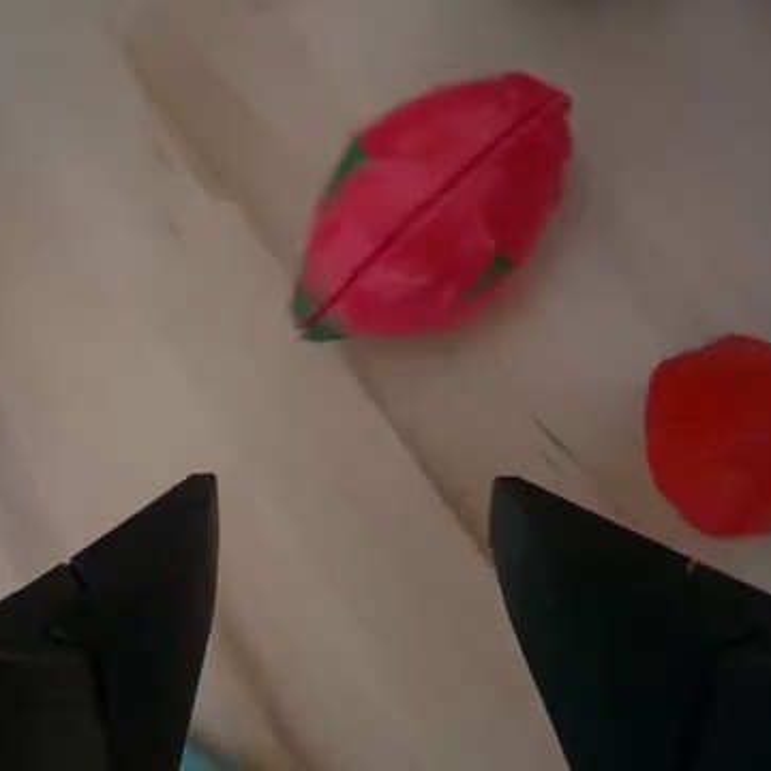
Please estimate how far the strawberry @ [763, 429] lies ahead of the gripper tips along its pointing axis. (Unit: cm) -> 2.0 centimetres
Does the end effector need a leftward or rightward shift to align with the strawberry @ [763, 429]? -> right
